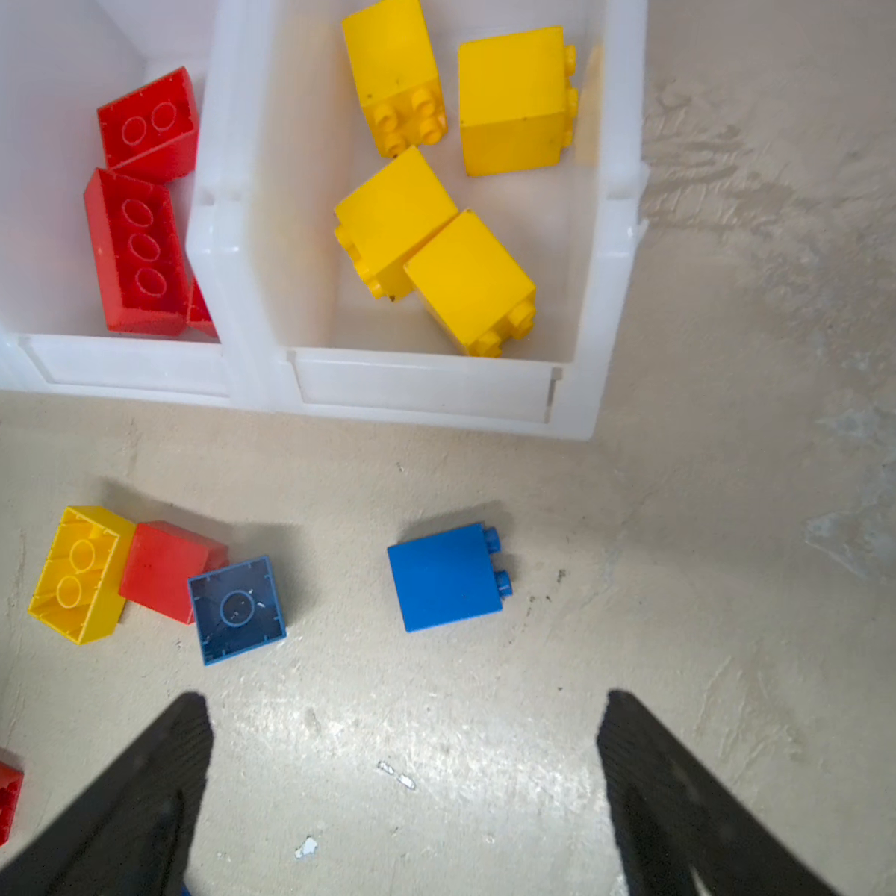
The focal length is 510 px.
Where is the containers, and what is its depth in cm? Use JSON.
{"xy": [418, 389], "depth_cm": 17.7}
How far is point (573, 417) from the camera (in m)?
0.17
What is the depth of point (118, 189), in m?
0.23
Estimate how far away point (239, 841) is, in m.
0.22
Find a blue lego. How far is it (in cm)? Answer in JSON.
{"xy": [446, 577], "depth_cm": 19.3}
